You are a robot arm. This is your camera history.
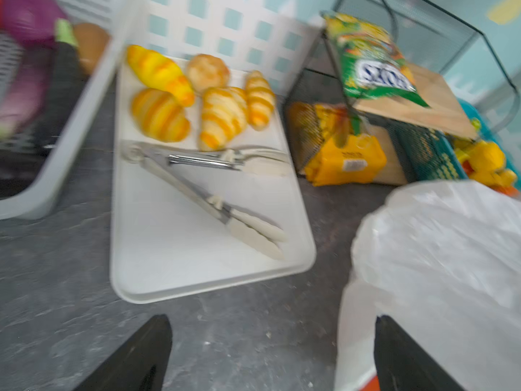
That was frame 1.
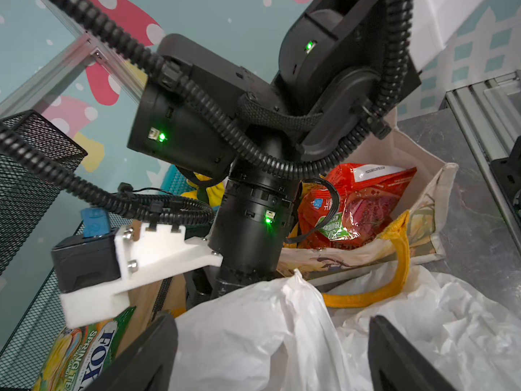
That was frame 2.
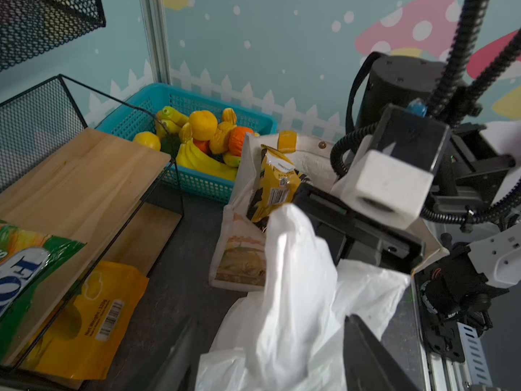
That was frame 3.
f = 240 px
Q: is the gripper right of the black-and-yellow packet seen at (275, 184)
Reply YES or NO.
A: NO.
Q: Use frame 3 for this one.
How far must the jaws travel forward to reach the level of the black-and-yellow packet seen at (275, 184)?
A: Estimated 276 mm.
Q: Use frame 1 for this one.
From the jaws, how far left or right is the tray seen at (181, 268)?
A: Maybe 106 mm left.
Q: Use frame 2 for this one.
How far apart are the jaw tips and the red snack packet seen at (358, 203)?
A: Something like 273 mm.
